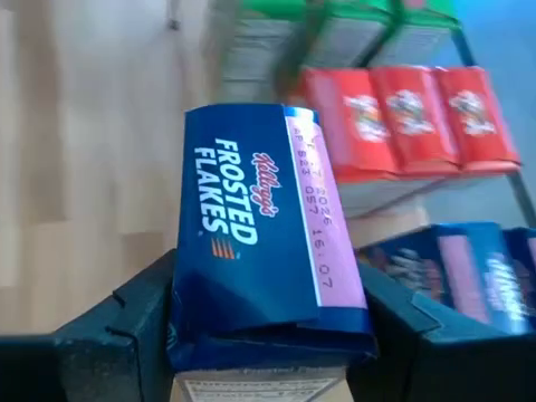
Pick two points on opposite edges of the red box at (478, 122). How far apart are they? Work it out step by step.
True span: about 6.9 cm
Edges: (462, 68), (493, 172)
Apparent span = sqrt((493 - 462)^2 + (172 - 68)^2) = 109 px
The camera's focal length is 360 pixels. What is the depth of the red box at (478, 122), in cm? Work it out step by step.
Distance from the camera = focal length * true span / apparent span = 360 * 6.9 / 109 = 22.8 cm
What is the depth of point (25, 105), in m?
0.341
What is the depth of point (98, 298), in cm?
30.6
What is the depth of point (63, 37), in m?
0.369
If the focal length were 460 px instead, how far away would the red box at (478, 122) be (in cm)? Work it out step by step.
Distance from the camera = focal length * true span / apparent span = 460 * 6.9 / 109 = 29.1 cm
